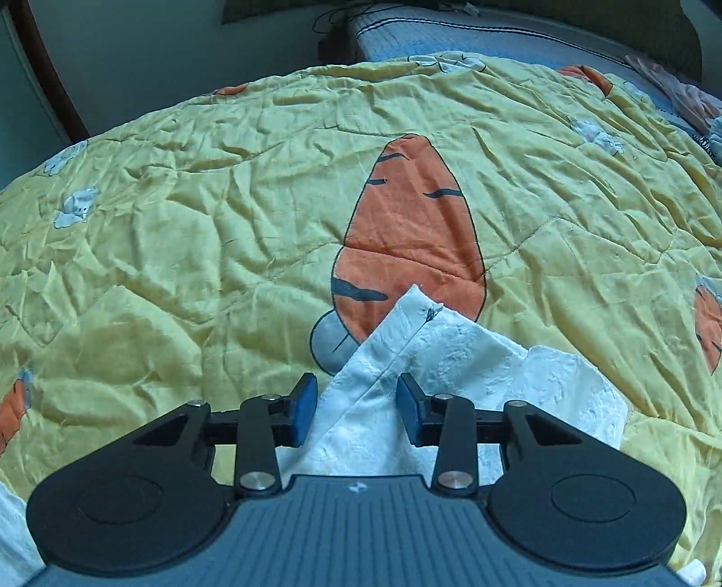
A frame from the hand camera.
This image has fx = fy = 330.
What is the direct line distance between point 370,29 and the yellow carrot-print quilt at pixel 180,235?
~67 cm
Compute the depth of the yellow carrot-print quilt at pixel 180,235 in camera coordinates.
I'd estimate 22 cm.
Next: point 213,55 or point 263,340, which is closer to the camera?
I'd say point 263,340.
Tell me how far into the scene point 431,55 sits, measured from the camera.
I'd say 36 cm.
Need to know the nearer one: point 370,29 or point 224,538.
Point 224,538, I think.
